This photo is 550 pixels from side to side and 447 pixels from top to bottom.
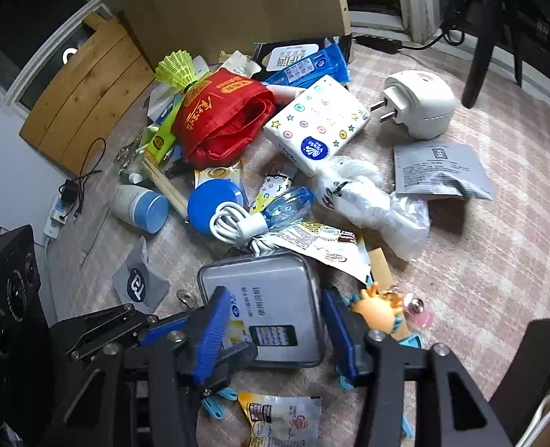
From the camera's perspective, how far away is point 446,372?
48 millimetres

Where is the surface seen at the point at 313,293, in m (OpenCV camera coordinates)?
(0.019, 0.035, 0.110)

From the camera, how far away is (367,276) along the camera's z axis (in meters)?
0.115

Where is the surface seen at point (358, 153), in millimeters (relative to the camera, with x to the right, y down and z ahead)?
(68, -57, 174)

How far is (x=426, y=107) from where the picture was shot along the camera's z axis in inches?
4.81

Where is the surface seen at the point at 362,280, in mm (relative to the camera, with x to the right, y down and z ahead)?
(46, 30, 112)

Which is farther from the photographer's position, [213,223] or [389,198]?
[213,223]

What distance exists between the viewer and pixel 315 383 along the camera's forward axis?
0.405 ft

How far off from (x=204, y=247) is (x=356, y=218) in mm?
131

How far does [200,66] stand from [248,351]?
38.9 centimetres

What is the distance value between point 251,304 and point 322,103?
150 mm

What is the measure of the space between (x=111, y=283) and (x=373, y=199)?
1.008 ft

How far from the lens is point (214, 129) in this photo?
184 mm

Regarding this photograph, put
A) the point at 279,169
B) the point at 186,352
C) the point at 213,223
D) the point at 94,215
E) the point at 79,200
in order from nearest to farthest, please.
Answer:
the point at 186,352
the point at 213,223
the point at 279,169
the point at 94,215
the point at 79,200

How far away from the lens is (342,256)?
0.125 meters

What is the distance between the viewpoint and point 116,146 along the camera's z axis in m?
0.401

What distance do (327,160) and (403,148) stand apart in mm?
65

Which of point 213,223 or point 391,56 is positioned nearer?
point 213,223

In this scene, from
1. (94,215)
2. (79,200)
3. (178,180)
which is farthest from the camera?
(79,200)

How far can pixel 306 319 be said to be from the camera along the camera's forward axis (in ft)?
0.364

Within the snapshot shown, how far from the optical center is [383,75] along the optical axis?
0.199 metres

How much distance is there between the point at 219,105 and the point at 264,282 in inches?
6.40
